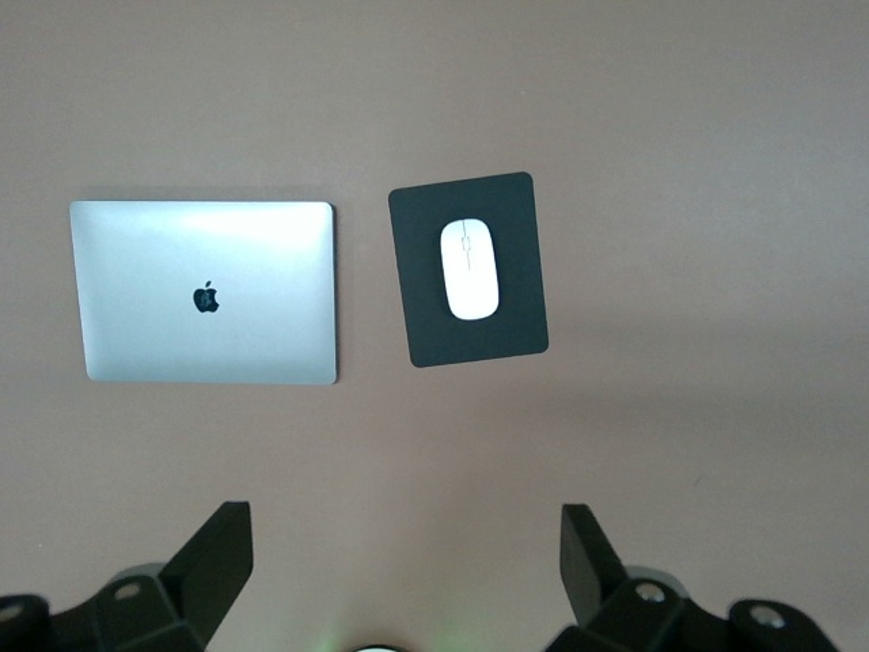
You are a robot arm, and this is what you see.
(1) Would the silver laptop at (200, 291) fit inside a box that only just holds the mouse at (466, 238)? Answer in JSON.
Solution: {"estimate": "no"}
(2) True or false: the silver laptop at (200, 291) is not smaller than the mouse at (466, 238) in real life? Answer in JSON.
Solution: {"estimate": "true"}
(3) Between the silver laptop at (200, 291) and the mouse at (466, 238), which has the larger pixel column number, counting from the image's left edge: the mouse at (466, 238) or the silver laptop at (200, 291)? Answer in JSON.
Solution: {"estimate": "the mouse"}
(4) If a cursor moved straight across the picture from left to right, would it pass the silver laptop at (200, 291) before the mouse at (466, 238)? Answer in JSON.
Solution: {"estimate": "yes"}
